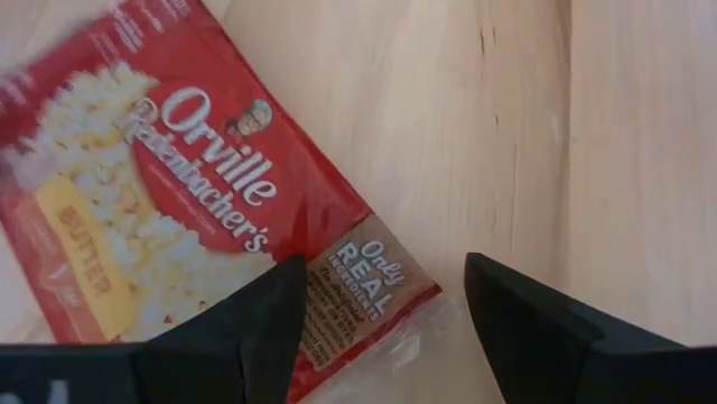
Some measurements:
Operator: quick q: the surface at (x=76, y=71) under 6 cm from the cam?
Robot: No
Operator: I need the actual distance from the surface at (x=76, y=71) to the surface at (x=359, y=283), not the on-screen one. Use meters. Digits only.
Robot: 0.130
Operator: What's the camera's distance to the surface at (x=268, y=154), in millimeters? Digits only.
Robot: 120
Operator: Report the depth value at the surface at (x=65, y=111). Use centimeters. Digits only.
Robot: 12.9
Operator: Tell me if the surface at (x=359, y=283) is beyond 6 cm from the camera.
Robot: Yes
